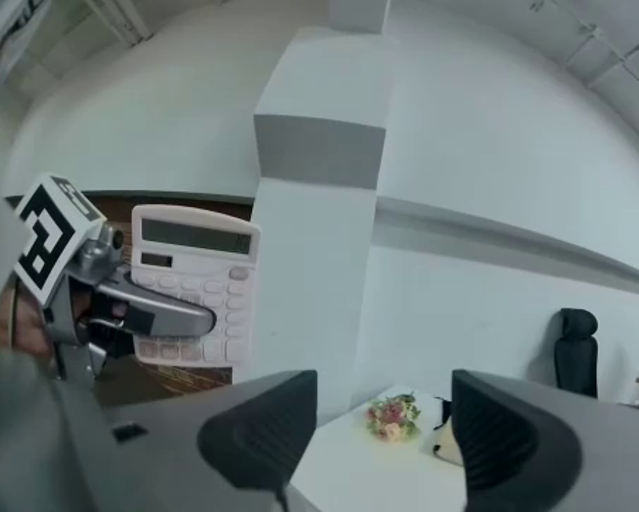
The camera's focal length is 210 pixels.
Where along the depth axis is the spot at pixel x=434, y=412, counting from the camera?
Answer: 21.5 inches
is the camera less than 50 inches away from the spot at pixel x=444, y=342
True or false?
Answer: true
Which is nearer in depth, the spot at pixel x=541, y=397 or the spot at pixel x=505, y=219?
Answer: the spot at pixel x=541, y=397
